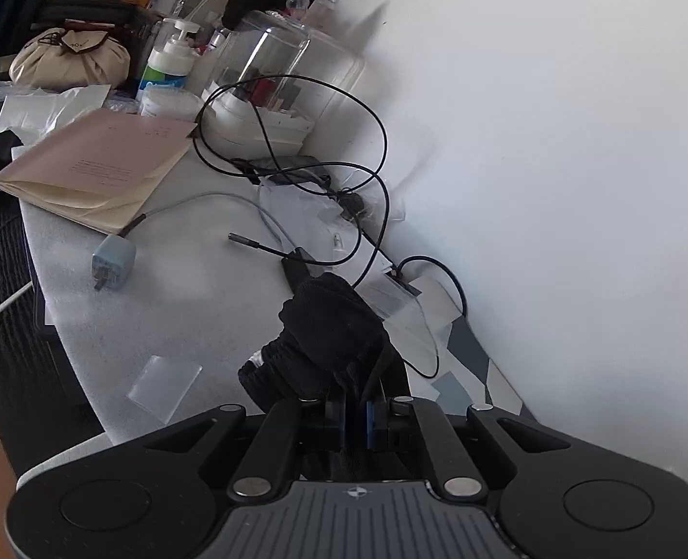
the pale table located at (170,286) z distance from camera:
29.7 cm
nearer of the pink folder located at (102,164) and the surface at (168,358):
the surface at (168,358)
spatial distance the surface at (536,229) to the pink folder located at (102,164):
54.8 cm
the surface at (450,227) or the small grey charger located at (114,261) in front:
the small grey charger located at (114,261)
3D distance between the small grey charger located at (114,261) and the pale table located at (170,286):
6.4 cm
